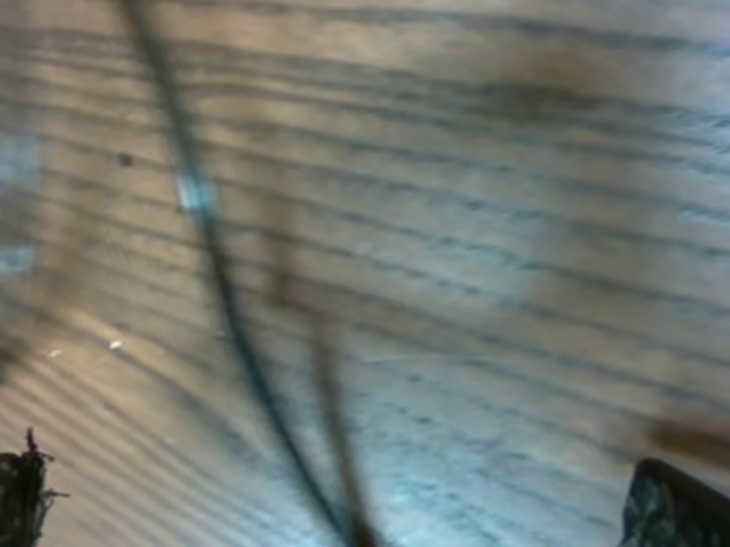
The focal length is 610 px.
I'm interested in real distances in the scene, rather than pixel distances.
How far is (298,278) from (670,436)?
74mm

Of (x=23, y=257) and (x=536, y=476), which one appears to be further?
(x=23, y=257)

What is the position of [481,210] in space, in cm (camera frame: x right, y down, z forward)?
(2.1, -1.2, 11.2)

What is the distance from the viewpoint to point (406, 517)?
0.126 m

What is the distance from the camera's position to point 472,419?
0.390 ft

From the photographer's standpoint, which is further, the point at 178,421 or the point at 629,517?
the point at 178,421

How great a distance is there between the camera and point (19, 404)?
157 millimetres

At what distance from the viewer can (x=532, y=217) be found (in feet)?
0.360

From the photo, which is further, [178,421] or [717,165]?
[178,421]

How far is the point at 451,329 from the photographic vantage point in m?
0.117

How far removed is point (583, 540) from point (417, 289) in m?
0.056

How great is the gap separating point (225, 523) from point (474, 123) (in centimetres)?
10.4

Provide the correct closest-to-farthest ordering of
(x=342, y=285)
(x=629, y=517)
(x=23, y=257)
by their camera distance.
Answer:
(x=629, y=517) < (x=342, y=285) < (x=23, y=257)

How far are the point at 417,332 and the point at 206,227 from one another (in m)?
0.051

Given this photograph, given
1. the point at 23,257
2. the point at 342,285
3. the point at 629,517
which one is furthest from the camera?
the point at 23,257

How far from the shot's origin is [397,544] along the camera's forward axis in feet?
0.420

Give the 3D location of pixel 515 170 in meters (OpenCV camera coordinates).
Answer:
(0.027, -0.018, 0.110)

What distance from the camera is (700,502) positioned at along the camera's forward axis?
0.080 metres

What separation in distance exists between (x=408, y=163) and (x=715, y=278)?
5.6 cm

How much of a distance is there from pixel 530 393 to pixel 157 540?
0.323 ft

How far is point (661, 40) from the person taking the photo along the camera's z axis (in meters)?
0.100

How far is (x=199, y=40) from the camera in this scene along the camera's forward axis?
0.411 ft

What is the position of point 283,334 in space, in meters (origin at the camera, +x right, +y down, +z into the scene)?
(-0.017, 0.013, 0.129)
